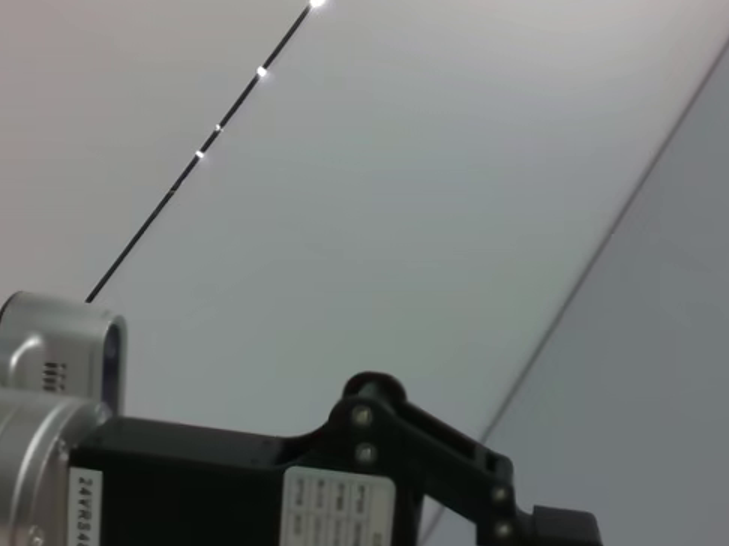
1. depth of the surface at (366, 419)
about 26.7 centimetres
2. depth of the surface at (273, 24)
about 76.2 centimetres
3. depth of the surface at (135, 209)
about 71.9 centimetres
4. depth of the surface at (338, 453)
about 26.7 centimetres
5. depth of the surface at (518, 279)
about 82.9 centimetres
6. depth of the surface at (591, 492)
about 68.7 centimetres
